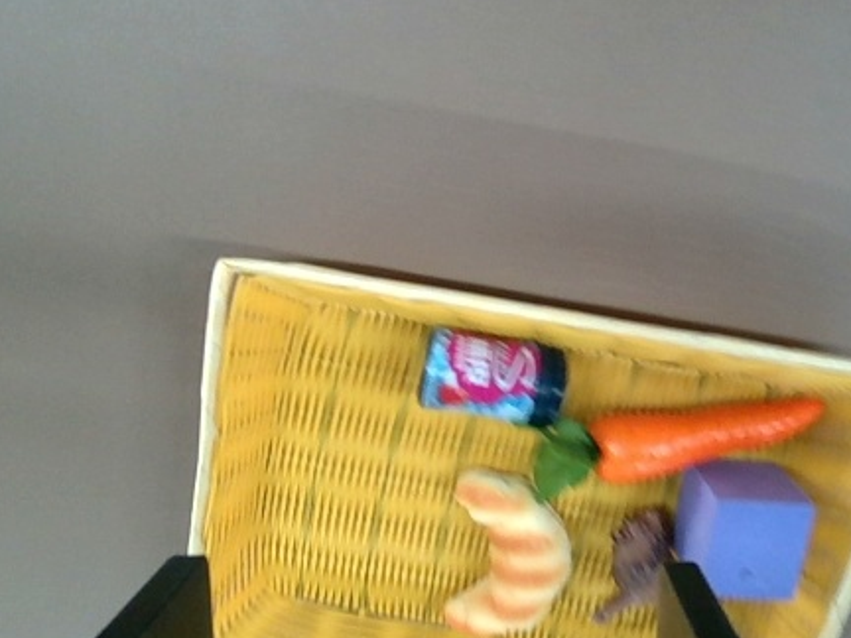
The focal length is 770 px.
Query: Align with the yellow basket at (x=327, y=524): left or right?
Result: Left.
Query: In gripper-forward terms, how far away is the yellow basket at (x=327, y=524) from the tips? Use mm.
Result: 325 mm.
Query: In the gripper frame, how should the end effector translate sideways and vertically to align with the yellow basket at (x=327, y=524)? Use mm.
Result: Left: 95 mm, then down: 126 mm.
